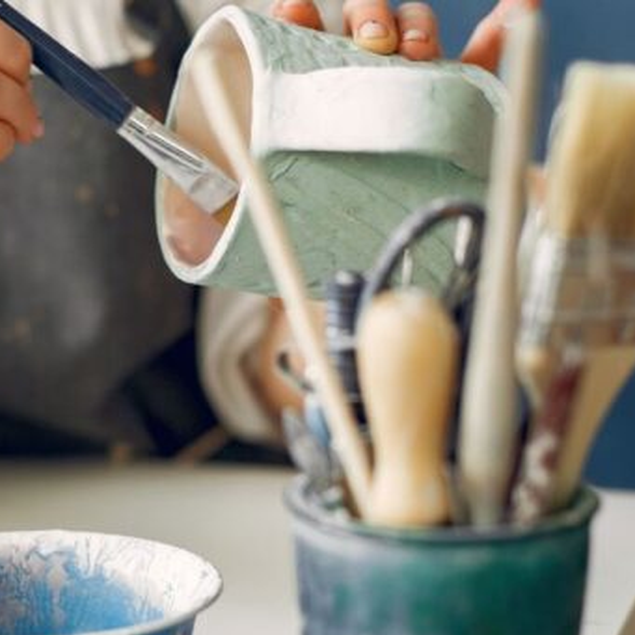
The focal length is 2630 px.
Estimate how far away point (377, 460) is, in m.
0.794
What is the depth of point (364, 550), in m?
0.787
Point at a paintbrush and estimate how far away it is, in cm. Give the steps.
Pixel: (287, 278)
Endpoints: (205, 54), (365, 516)
Size in pixels = sqrt((365 - 205)^2 + (516 - 54)^2) = 489 px
True size ≈ 14.7 cm
Distance = focal length * true size / size in pixels = 2630 * 14.7 / 489 = 79.1 cm
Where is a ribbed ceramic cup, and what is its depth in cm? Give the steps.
Pixel: (326, 149)
Endpoints: (159, 179), (494, 120)
Size in pixels = sqrt((494 - 159)^2 + (179 - 120)^2) = 340 px
True size ≈ 11.9 cm
Distance = focal length * true size / size in pixels = 2630 * 11.9 / 340 = 92.0 cm
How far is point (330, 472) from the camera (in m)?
0.815
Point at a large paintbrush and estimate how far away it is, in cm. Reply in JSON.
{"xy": [602, 235], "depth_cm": 75.5}
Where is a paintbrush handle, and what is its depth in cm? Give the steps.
Pixel: (498, 291)
Endpoints: (479, 522), (524, 12)
Size in pixels = sqrt((524 - 479)^2 + (522 - 12)^2) = 512 px
True size ≈ 14.8 cm
Distance = focal length * true size / size in pixels = 2630 * 14.8 / 512 = 76.0 cm
